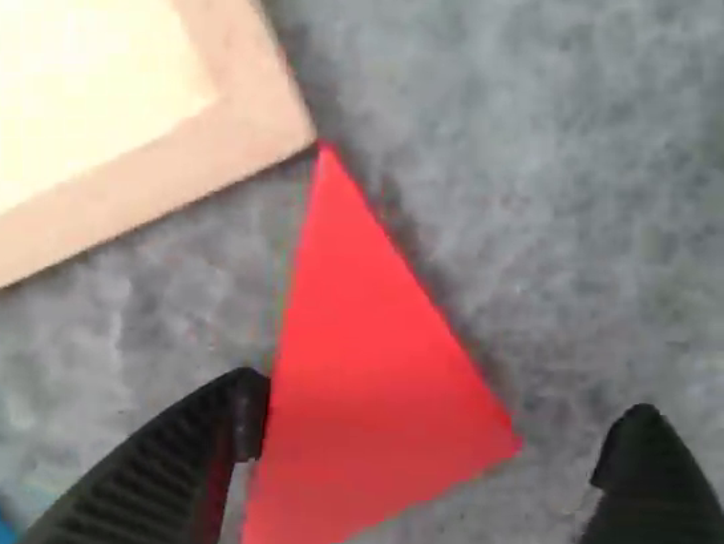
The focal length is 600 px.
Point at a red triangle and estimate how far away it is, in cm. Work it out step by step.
Position in the image: (385, 416)
Edges: (274, 365), (503, 410)
Apparent size = sqrt((503 - 274)^2 + (410 - 365)^2) = 233 px
Actual size ≈ 4.3 cm
Distance from the camera = focal length * actual size / apparent size = 600 * 4.3 / 233 = 11.1 cm
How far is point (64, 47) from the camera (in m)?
0.084
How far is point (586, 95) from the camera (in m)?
0.091
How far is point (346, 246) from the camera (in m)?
0.097
